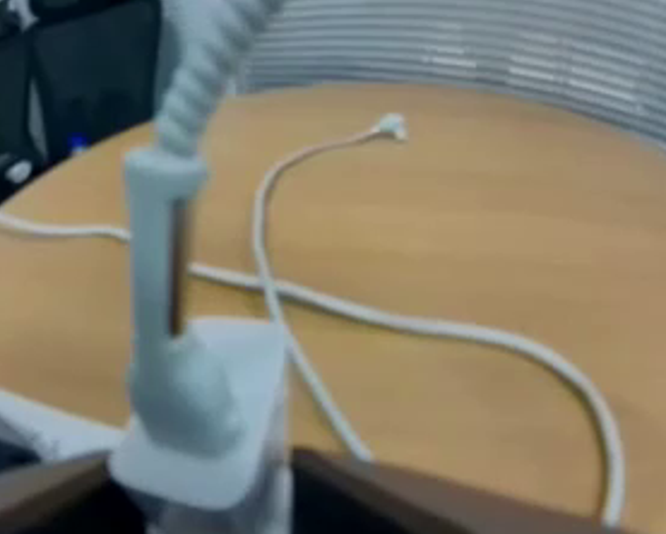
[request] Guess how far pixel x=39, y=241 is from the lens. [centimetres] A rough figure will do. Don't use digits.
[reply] twenty-six centimetres
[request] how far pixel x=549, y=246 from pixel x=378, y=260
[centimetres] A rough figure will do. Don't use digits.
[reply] fourteen centimetres
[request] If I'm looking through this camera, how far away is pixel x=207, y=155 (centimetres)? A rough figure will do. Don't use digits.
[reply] forty-two centimetres
